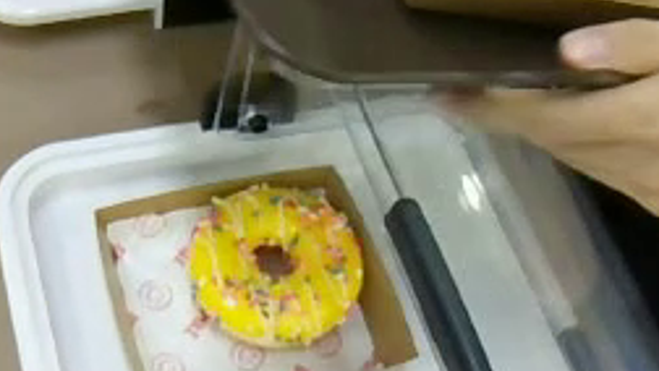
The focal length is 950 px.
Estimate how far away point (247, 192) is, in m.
0.52
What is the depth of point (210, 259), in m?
0.50
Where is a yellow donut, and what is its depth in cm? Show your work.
Pixel: (273, 257)
Edge pixels: (189, 266), (362, 266)
Apparent span = 362 − 189 = 173 px
Actual span ≈ 9.2 cm
Depth = focal length × actual span ÷ apparent span = 950 × 9.2 ÷ 173 = 50.5 cm
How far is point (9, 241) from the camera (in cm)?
48.7
